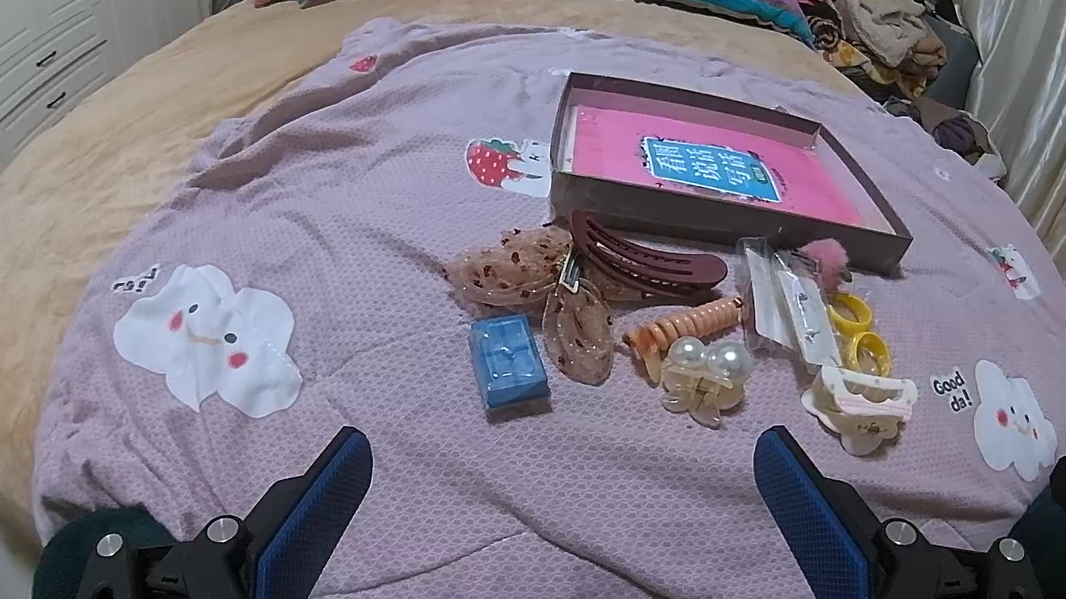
Identify the one closer to the camera: the lilac quilt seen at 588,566 or the small blue box.
Answer: lilac quilt
Does the small blue box have a width larger than 5.2 centimetres?
Answer: no
how far apart the lilac quilt seen at 588,566 and the small blue box seen at 508,367
[cm] Just the number.
Answer: 9.7
